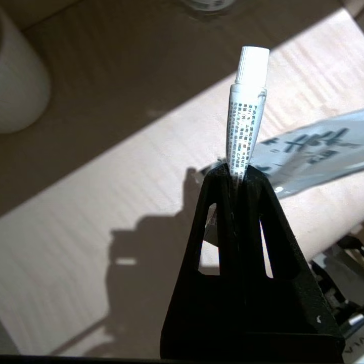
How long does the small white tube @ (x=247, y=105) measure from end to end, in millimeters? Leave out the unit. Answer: 47
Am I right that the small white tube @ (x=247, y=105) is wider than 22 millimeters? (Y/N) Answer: N
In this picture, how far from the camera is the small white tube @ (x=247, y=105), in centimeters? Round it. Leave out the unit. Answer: 11
